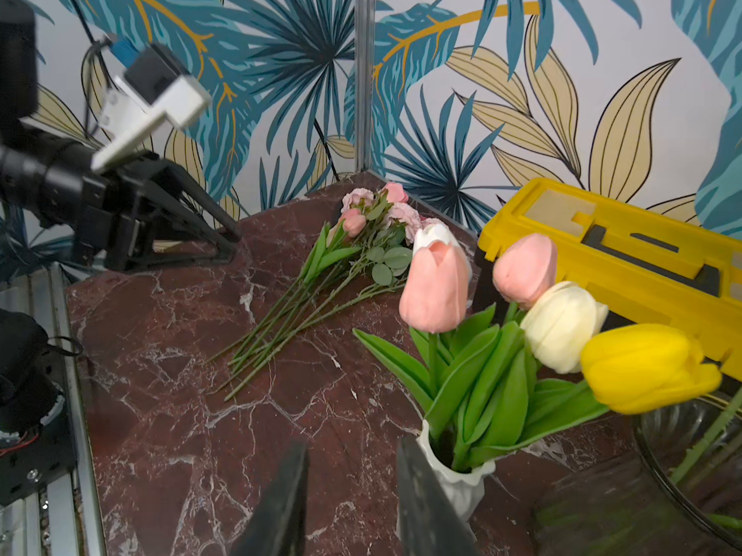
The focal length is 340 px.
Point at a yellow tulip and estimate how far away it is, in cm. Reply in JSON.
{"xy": [646, 371], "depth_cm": 14.5}
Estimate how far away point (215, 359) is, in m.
0.51
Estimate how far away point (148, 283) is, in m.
0.62
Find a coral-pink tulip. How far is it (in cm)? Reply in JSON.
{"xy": [395, 191], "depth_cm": 67.6}
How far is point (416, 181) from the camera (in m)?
0.86
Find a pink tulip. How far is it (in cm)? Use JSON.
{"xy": [524, 273], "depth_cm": 19.8}
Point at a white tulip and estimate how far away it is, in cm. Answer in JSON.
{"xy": [565, 318], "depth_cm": 17.8}
